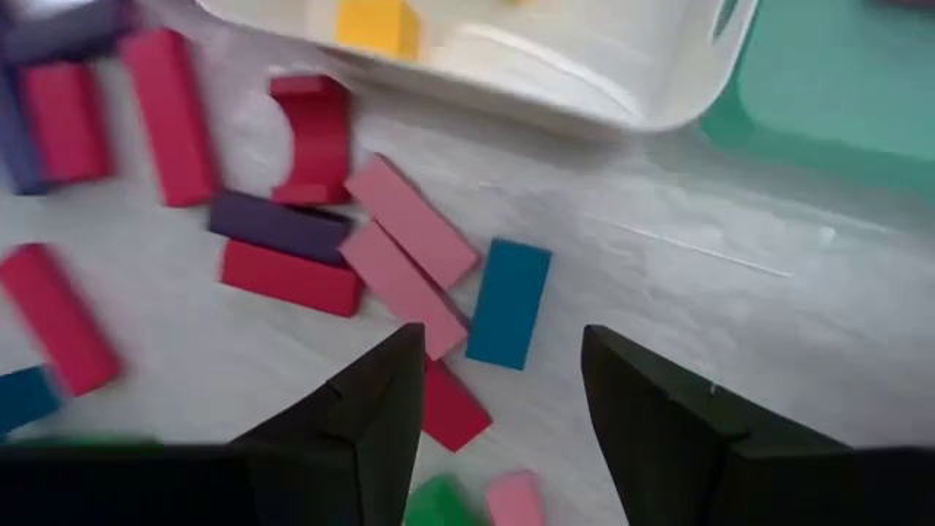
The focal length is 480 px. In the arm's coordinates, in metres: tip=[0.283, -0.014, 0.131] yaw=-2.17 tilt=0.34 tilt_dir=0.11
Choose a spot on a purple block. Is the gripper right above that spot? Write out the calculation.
Purple block: pixel (303, 233)
Where the gripper would land: (545, 276)
Offset right in the image ≈ -0.122 m
Offset up in the image ≈ 0.019 m
Image right, in the arm's axes = (cos(yaw), sin(yaw)) = (cos(-2.17), sin(-2.17)) = (-0.564, -0.826)
Image up, in the arm's axes = (-sin(yaw), cos(yaw)) = (0.826, -0.564)
Move = offset right * image right + offset up * image up = -0.122 * (-0.564, -0.826) + 0.019 * (0.826, -0.564) = (0.085, 0.090) m
Goal = tip + move = (0.283, -0.014) + (0.085, 0.090) = (0.368, 0.076) m
Length of the move = sqrt(0.085^2 + 0.090^2) = 0.124 m
Lined up (within 0.02 m)? 0.124 >= 0.02, so no
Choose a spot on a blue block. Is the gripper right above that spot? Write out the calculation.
Blue block: pixel (517, 262)
Where the gripper would land: (545, 276)
Offset right in the image ≈ -0.013 m
Offset up in the image ≈ 0.006 m
Image right, in the arm's axes = (cos(yaw), sin(yaw)) = (cos(-2.17), sin(-2.17)) = (-0.564, -0.826)
Image up, in the arm's axes = (-sin(yaw), cos(yaw)) = (0.826, -0.564)
Move = offset right * image right + offset up * image up = -0.013 * (-0.564, -0.826) + 0.006 * (0.826, -0.564) = (0.012, 0.007) m
Goal = tip + move = (0.283, -0.014) + (0.012, 0.007) = (0.295, -0.007) m
Length of the move = sqrt(0.012^2 + 0.007^2) = 0.014 m
Lined up (within 0.02 m)? 0.014 < 0.02, so yes
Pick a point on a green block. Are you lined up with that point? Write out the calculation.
Green block: pixel (430, 501)
Where the gripper would land: (545, 276)
Offset right in the image ≈ -0.054 m
Offset up in the image ≈ -0.117 m
Image right, in the arm's axes = (cos(yaw), sin(yaw)) = (cos(-2.17), sin(-2.17)) = (-0.564, -0.826)
Image up, in the arm's axes = (-sin(yaw), cos(yaw)) = (0.826, -0.564)
Move = offset right * image right + offset up * image up = -0.054 * (-0.564, -0.826) + (-0.117) * (0.826, -0.564) = (-0.066, 0.111) m
Goal = tip + move = (0.283, -0.014) + (-0.066, 0.111) = (0.217, 0.097) m
Length of the move = sqrt((-0.066)^2 + 0.111^2) = 0.129 m
Lined up (within 0.02 m)? 0.129 >= 0.02, so no
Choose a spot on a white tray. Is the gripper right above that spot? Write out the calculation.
White tray: pixel (586, 66)
Where the gripper would land: (545, 276)
Offset right in the image ≈ 0.017 m
Offset up in the image ≈ 0.099 m
Image right, in the arm's axes = (cos(yaw), sin(yaw)) = (cos(-2.17), sin(-2.17)) = (-0.564, -0.826)
Image up, in the arm's axes = (-sin(yaw), cos(yaw)) = (0.826, -0.564)
Move = offset right * image right + offset up * image up = 0.017 * (-0.564, -0.826) + 0.099 * (0.826, -0.564) = (0.072, -0.070) m
Goal = tip + move = (0.283, -0.014) + (0.072, -0.070) = (0.355, -0.084) m
Length of the move = sqrt(0.072^2 + (-0.070)^2) = 0.100 m
Lined up (within 0.02 m)? 0.100 >= 0.02, so no
